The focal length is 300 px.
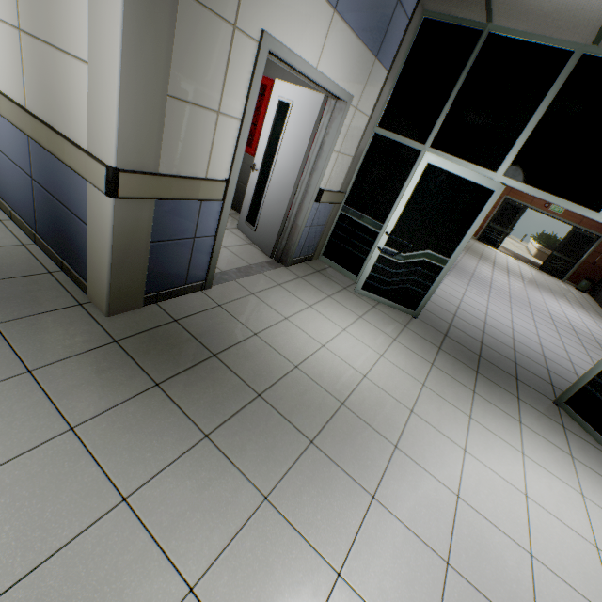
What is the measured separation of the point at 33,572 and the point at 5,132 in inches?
127

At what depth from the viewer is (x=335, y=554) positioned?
1570 mm

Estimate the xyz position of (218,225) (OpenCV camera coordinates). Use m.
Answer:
(-0.76, -0.70, 2.77)

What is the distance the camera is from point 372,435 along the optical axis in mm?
2318

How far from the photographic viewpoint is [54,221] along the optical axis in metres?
2.49

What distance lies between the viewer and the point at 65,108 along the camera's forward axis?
6.48 feet

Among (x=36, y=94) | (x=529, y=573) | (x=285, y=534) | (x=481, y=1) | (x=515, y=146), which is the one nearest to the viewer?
(x=285, y=534)

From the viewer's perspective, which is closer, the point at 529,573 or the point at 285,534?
the point at 285,534

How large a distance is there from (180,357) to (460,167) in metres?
3.60

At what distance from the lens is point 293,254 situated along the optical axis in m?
4.26

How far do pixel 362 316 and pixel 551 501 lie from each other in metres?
2.38

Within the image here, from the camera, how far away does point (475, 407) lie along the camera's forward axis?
3102mm

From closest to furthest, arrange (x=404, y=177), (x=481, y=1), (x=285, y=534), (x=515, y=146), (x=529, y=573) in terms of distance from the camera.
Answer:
(x=285, y=534) → (x=529, y=573) → (x=481, y=1) → (x=515, y=146) → (x=404, y=177)

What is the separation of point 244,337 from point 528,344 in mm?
5096

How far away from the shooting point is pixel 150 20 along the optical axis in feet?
5.12

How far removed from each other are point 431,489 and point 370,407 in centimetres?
69

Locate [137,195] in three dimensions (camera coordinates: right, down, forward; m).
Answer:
(-1.08, -0.70, 1.99)

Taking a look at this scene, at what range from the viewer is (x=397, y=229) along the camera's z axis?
3.93 meters

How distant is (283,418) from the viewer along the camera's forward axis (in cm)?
216

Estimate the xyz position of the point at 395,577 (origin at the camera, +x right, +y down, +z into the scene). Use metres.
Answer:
(0.50, 1.45, 1.58)

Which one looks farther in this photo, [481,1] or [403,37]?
[403,37]

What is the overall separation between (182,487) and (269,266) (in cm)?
294

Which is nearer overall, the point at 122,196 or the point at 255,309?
the point at 122,196
